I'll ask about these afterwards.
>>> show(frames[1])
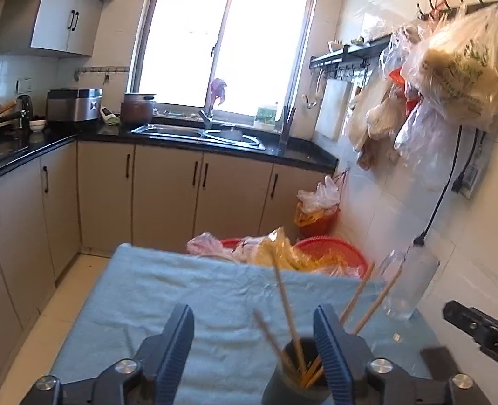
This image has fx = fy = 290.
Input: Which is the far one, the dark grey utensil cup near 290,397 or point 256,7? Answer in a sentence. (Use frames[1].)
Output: Point 256,7 lies farther out.
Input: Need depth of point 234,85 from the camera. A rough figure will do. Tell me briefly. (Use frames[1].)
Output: About 192 centimetres.
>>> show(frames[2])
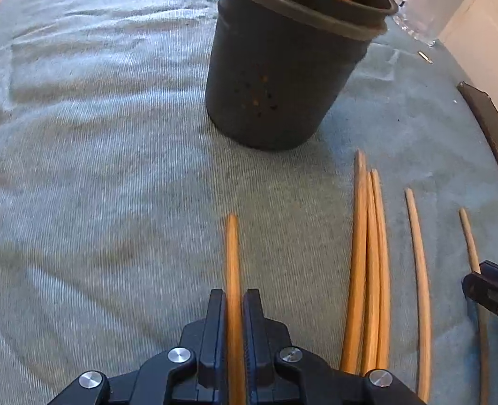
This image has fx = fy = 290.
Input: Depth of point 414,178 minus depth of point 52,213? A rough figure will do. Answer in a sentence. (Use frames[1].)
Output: Depth difference is -36 centimetres.
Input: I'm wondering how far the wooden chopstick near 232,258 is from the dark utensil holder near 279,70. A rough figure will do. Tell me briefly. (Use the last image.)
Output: Best guess: 9 centimetres.
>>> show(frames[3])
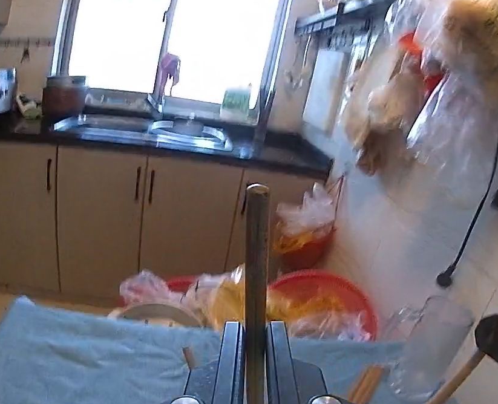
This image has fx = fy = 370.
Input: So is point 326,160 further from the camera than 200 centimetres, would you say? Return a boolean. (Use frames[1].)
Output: False
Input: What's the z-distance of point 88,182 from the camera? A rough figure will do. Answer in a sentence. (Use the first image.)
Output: It's about 144 centimetres away.
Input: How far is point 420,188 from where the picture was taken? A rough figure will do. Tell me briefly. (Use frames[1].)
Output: About 80 centimetres.
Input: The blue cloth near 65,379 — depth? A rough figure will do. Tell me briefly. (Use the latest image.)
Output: Looks like 38 centimetres.
